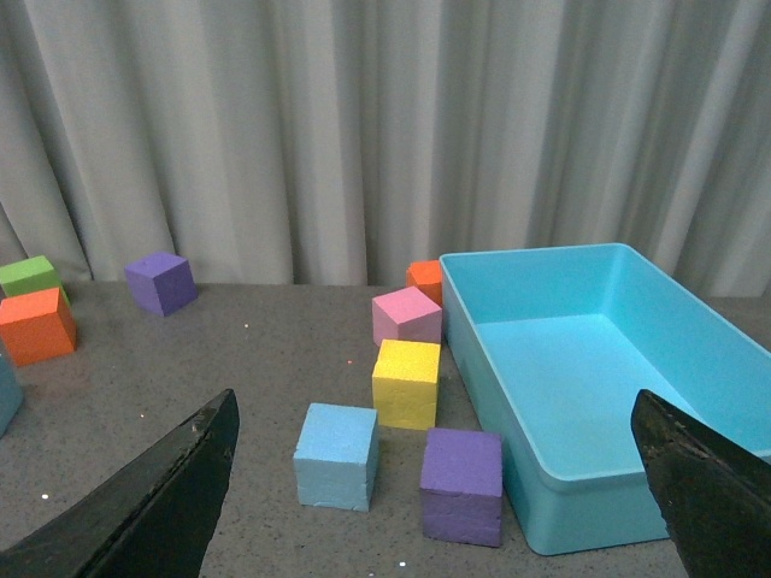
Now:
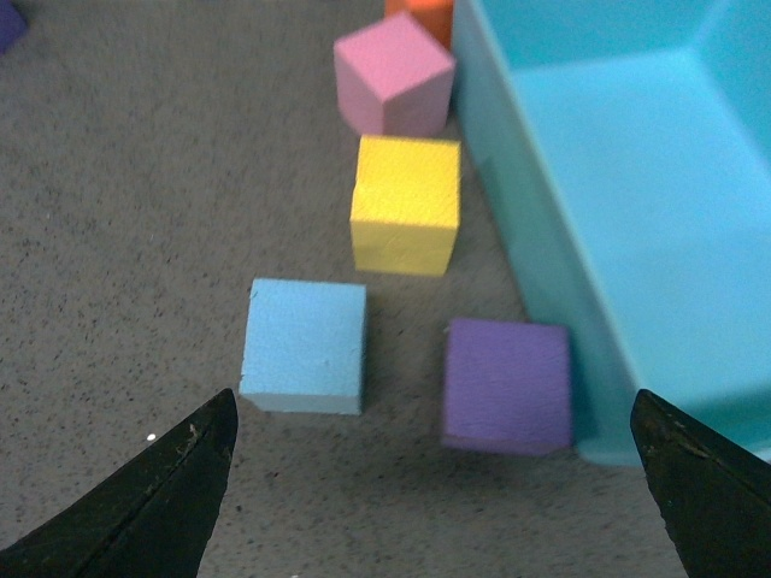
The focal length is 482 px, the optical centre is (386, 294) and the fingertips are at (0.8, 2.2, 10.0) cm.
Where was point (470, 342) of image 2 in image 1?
[439, 440]
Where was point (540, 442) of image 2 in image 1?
[482, 496]
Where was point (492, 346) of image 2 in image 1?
[453, 442]
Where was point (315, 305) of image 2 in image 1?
[345, 417]
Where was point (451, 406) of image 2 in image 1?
[424, 472]
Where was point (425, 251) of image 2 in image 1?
[419, 405]
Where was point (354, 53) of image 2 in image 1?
[383, 302]
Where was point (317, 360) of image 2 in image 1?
[343, 444]
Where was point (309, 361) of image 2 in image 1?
[338, 444]
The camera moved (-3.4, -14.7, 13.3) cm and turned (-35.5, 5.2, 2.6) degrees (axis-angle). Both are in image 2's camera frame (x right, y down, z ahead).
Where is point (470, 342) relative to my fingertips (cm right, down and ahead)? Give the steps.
Match in image 1: (439, 440)
Lens distortion: small
With the camera's turn undone = (439, 440) rotated by (35.5, -5.2, -2.6) degrees = (394, 130)
Disparity in y = 130 − 342 = -212 px
Pixels from centre = 130 − 294 = -164 px
Depth = (focal length × move down − pixels from centre × move ahead) ÷ disparity = (482 × (-14.7) − (-164) × 13.3) ÷ (-212) = (-7085.4 − (-2181.2)) ÷ (-212) = -4904.2 ÷ (-212) = 23.1 cm
Right of the camera = (x − centre x) × depth ÷ focal length = (470 − 386) × 23.1 ÷ 482 = 4.0 cm
Down from the camera = (y − centre y) × depth ÷ focal length = (342 − 294) × 23.1 ÷ 482 = 2.3 cm
Offset = (right, down, depth) − fingertips = (4.0, 2.3, 23.1) − (0.8, 2.2, 10.0) = (3.2, 0.1, 13.1) cm
Between the fingers? no
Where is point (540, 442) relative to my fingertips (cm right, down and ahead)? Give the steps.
Match in image 1: (482, 496)
Lens distortion: small
With the camera's turn undone = (482, 496) rotated by (35.5, -5.2, -2.6) degrees = (434, 181)
Disparity in y = 181 − 442 = -261 px
Pixels from centre = 181 − 294 = -113 px
Depth = (focal length × move down − pixels from centre × move ahead) ÷ disparity = (482 × (-14.7) − (-113) × 13.3) ÷ (-261) = (-7085.4 − (-1502.9)) ÷ (-261) = -5582.5 ÷ (-261) = 21.4 cm
Right of the camera = (x − centre x) × depth ÷ focal length = (540 − 386) × 21.4 ÷ 482 = 6.8 cm
Down from the camera = (y − centre y) × depth ÷ focal length = (442 − 294) × 21.4 ÷ 482 = 6.6 cm
Offset = (right, down, depth) − fingertips = (6.8, 6.6, 21.4) − (0.8, 2.2, 10.0) = (6.0, 4.4, 11.4) cm
Between the fingers? no
